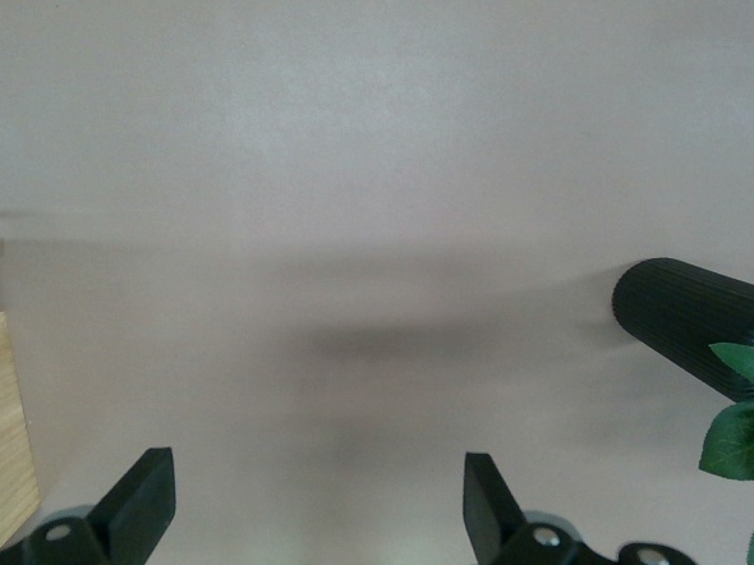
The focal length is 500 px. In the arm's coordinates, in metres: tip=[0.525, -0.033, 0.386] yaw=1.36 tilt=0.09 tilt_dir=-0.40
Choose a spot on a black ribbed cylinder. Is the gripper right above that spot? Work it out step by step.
Black ribbed cylinder: pixel (677, 306)
Going straight down, the gripper lands at: (348, 265)
Error right in the picture ≈ 0.302 m
Error up in the picture ≈ -0.023 m
Picture right, in the arm's axes = (cos(yaw), sin(yaw)) = (cos(1.36), sin(1.36)) = (0.209, 0.978)
Picture up, in the arm's axes = (-sin(yaw), cos(yaw)) = (-0.978, 0.209)
Move = error right × picture right + error up × picture up = 0.302 × (0.209, 0.978) + (-0.023) × (-0.978, 0.209) = (0.086, 0.291) m
Target = tip + move = (0.525, -0.033) + (0.086, 0.291) = (0.611, 0.258) m
Distance to move = √(0.086² + 0.291²) = 0.303 m
Lined up (within 0.02 m)? 0.303 ≥ 0.02, so no
